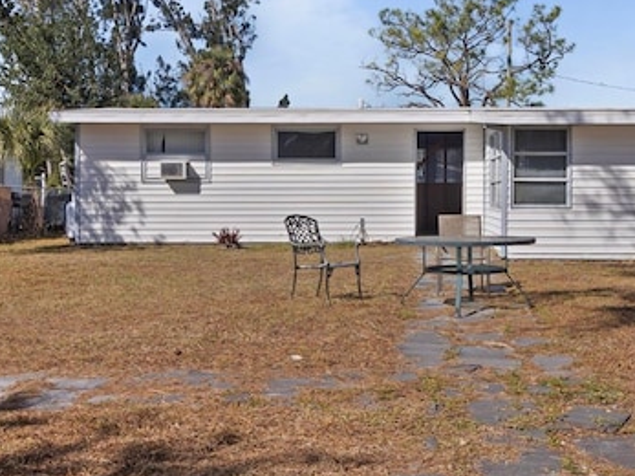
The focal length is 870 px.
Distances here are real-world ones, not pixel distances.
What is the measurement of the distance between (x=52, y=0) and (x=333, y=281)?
70.0 feet

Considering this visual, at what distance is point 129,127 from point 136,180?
3.23 ft

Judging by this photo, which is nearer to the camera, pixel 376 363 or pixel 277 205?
pixel 376 363

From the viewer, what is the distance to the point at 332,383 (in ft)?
16.9

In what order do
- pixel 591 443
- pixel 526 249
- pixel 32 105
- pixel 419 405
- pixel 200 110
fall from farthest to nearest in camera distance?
pixel 32 105, pixel 200 110, pixel 526 249, pixel 419 405, pixel 591 443

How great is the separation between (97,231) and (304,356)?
37.2 ft

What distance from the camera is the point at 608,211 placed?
13.4 meters

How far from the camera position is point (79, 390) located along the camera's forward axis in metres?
5.09

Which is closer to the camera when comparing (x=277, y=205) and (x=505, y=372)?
(x=505, y=372)

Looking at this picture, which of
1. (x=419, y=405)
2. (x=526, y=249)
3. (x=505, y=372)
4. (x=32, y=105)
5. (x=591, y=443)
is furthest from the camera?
(x=32, y=105)

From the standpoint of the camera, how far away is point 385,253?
14.4 meters

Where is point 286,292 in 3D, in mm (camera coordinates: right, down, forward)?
(-325, 575, 9377)

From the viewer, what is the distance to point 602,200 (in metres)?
13.4

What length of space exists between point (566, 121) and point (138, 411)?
10.0 m

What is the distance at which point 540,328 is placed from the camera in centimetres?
708

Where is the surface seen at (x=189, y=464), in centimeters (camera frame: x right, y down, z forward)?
(-53, 94, 370)

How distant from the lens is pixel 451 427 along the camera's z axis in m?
4.18

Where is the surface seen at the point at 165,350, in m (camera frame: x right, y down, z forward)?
(-1.06, 0.79, 6.24)

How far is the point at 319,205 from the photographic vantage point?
16.4 meters

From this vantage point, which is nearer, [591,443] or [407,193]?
[591,443]

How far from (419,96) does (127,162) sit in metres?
15.9

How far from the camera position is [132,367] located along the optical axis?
18.7ft

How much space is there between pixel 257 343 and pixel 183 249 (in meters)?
9.14
